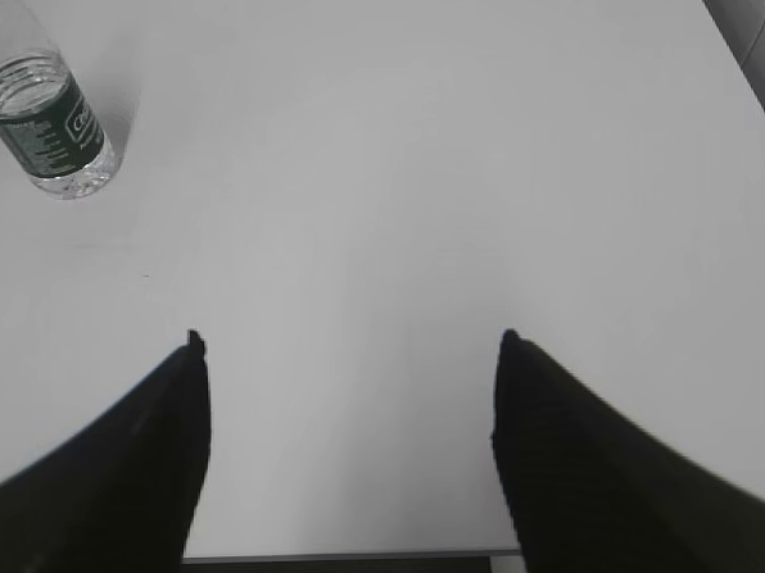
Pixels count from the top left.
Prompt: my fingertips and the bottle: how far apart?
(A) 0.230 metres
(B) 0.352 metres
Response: B

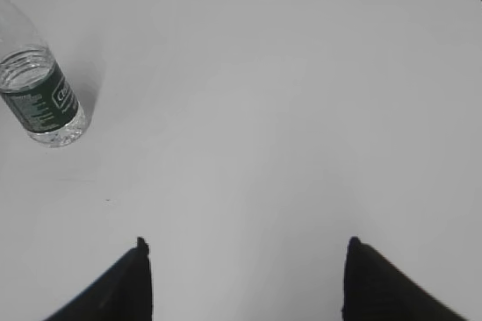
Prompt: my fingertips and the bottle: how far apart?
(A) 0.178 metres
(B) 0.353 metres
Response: B

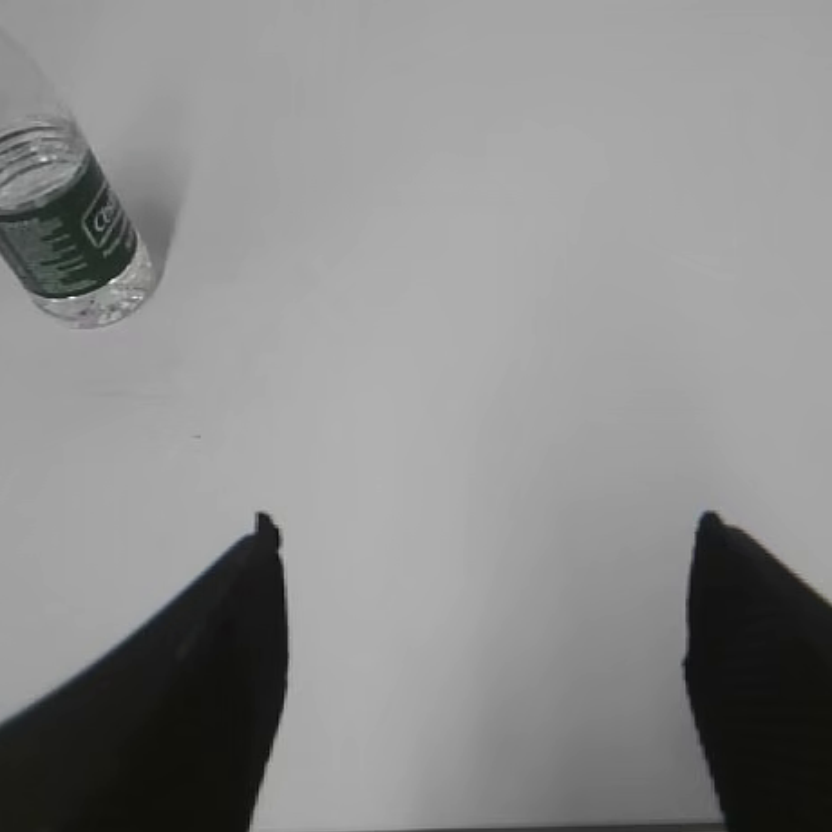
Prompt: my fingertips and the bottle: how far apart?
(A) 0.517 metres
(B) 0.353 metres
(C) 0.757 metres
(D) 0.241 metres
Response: B

